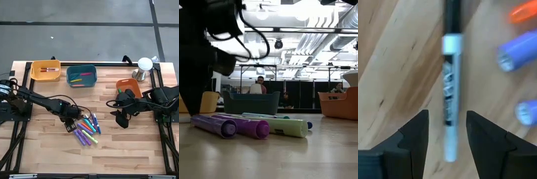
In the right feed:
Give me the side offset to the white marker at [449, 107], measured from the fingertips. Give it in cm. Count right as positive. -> -0.1
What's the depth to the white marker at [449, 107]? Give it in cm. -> 10.9
